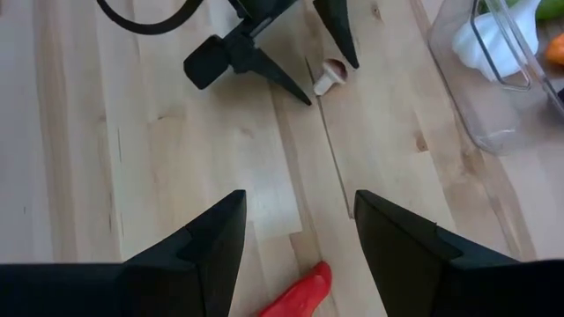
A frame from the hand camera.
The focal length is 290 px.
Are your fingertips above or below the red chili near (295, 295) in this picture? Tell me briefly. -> In the picture, the fingertips are above the red chili near (295, 295).
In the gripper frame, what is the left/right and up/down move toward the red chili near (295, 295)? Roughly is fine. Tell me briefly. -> It's 1 mm right and 127 mm down.
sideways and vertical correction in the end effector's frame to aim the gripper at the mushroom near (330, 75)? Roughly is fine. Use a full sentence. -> It's 35 mm right and 34 mm up in the gripper's frame.
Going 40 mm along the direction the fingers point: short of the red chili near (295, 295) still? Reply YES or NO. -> YES
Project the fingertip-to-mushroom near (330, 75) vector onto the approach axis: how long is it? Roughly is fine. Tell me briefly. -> About 179 mm.
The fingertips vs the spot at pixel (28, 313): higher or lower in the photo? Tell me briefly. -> In the photo, the fingertips appear higher than the spot at pixel (28, 313).
